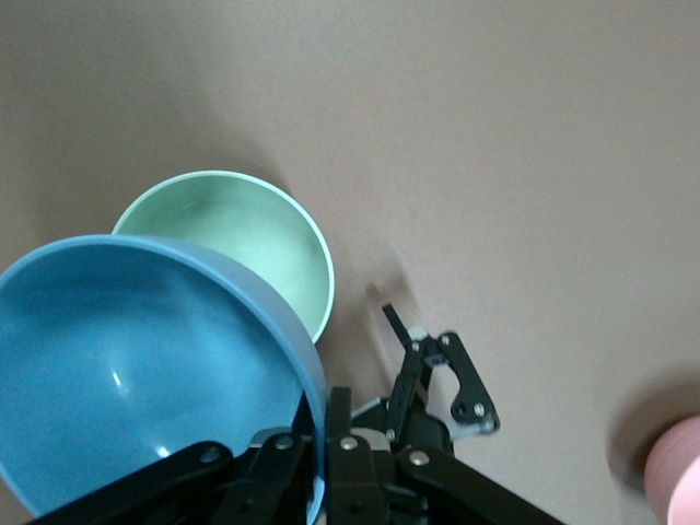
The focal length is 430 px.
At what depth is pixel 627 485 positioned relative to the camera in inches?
15.34

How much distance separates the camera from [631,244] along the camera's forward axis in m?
0.335

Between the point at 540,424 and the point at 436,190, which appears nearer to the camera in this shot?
the point at 436,190

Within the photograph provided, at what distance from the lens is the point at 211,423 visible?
0.185m

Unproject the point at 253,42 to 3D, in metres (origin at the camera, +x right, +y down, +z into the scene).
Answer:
(-0.064, -0.144, 0.269)

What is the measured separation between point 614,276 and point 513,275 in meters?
0.087

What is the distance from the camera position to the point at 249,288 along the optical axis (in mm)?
130

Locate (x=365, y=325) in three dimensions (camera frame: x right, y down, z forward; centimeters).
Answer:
(0.9, 4.4, 32.0)

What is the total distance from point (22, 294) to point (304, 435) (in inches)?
4.24

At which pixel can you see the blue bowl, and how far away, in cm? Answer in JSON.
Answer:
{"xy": [132, 372], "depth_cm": 17.8}

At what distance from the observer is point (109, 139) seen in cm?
27.1

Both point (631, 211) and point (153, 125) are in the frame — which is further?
point (631, 211)

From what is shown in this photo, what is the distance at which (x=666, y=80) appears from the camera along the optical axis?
30.9 cm

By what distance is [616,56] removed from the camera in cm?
30.0

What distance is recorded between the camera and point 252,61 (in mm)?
272

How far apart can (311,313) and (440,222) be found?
117mm

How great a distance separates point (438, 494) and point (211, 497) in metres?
0.057

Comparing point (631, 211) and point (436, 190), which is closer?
point (436, 190)
